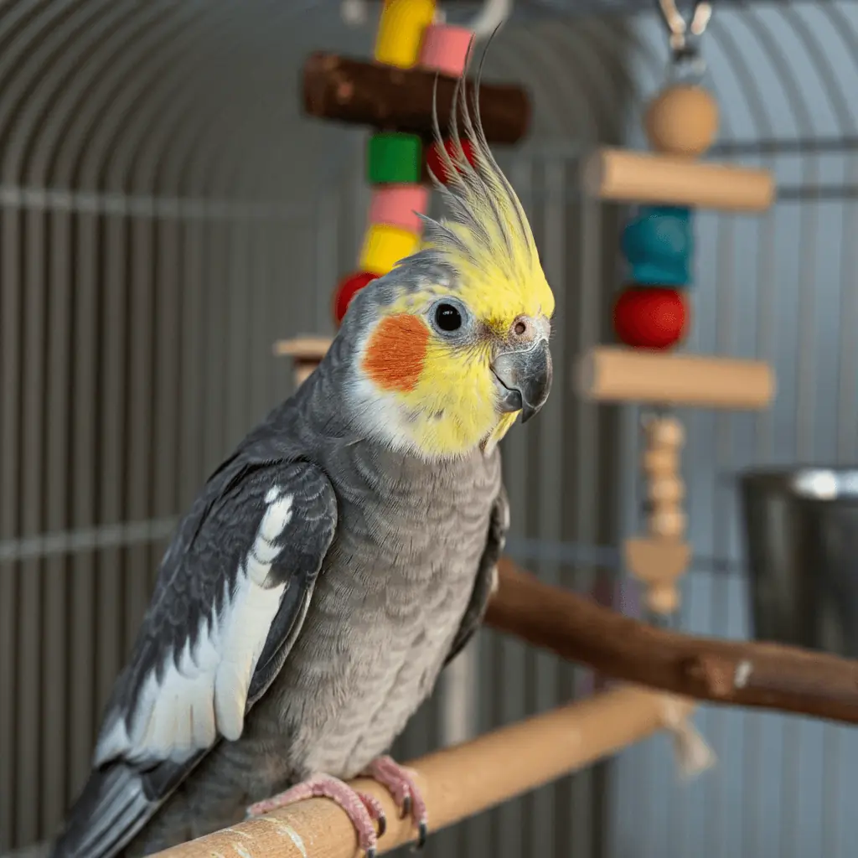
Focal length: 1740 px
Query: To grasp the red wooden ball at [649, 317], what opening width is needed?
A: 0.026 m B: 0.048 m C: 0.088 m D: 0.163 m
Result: A
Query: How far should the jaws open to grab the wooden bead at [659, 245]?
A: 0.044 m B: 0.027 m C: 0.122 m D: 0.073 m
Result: B
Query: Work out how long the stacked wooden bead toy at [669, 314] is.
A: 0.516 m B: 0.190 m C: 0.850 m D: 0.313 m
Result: B
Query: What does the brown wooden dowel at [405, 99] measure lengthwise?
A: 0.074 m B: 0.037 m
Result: A
